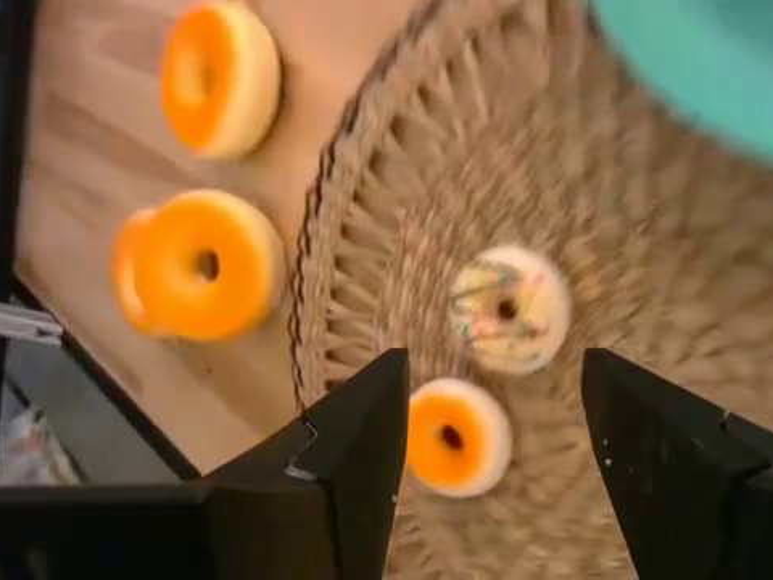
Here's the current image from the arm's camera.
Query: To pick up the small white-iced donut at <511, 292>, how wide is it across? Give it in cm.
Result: Somewhere near 4.6 cm.
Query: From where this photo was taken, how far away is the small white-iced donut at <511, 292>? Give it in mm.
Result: Depth: 192 mm.
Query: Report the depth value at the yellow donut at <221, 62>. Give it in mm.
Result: It's 267 mm away.
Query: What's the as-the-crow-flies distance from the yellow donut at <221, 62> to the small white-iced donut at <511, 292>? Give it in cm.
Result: I'd say 19.8 cm.
